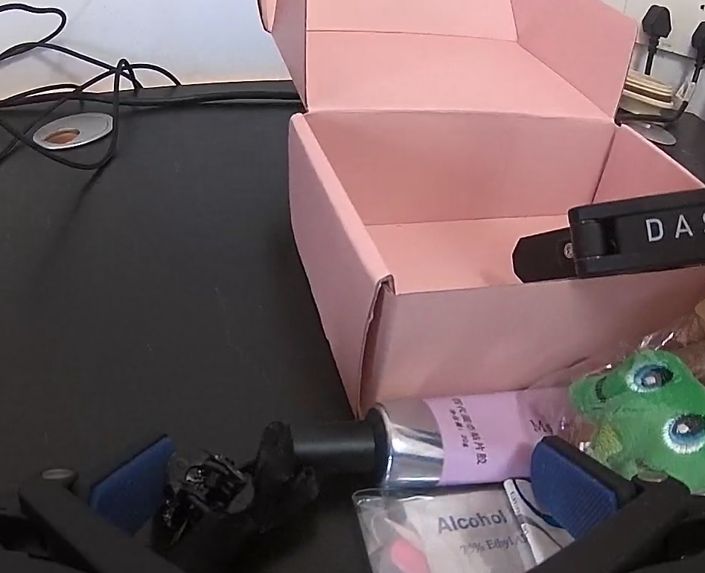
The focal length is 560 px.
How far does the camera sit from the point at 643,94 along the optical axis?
0.460 metres

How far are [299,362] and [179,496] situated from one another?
0.245ft

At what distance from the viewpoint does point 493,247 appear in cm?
25.2

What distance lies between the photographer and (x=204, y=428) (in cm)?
16.5

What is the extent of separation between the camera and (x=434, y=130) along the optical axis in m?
0.232

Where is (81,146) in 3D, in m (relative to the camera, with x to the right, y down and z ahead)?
(-0.171, -0.090, 0.316)

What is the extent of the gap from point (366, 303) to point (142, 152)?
0.769ft

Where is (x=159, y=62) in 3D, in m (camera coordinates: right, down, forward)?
(-0.159, -0.187, 0.416)

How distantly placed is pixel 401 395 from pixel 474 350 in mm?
25

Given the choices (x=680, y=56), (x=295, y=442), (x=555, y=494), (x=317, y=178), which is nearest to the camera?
(x=555, y=494)

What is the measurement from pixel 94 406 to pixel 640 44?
596 mm

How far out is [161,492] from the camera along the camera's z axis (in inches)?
4.79

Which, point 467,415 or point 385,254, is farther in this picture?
point 385,254

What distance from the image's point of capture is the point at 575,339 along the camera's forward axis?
0.533 ft

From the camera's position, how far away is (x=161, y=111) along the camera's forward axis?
37.2 cm

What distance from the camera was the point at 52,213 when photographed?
25.6 cm

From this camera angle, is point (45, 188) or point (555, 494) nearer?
point (555, 494)

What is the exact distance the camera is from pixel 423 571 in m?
0.130

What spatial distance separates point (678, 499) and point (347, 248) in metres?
0.105

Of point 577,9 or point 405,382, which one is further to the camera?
point 577,9

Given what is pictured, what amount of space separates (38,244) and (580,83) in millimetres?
291

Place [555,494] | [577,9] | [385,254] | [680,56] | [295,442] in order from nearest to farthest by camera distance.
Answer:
[555,494], [295,442], [385,254], [577,9], [680,56]

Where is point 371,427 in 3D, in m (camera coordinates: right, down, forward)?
(0.005, 0.038, 0.148)
